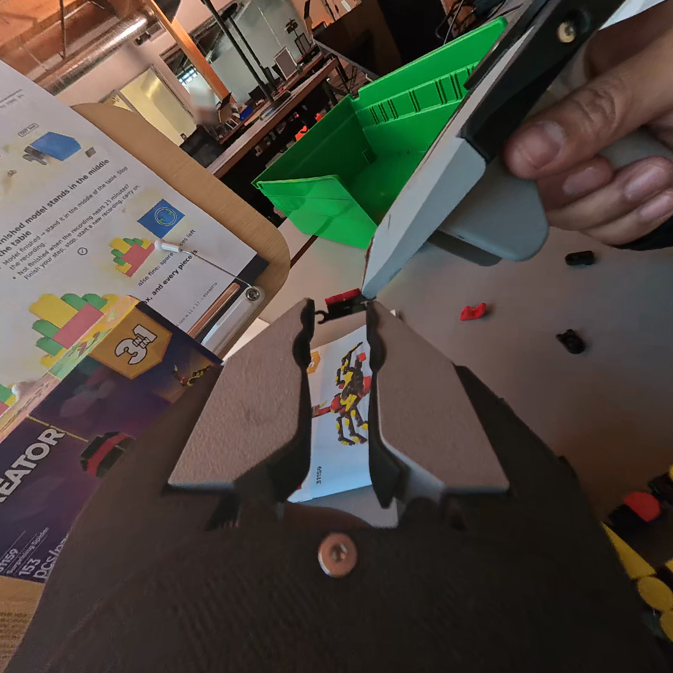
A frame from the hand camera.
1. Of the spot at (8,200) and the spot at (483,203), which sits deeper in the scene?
The spot at (8,200)
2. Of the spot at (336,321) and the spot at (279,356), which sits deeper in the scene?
The spot at (336,321)
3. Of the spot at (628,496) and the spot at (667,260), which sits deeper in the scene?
The spot at (667,260)
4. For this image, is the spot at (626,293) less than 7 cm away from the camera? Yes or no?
No
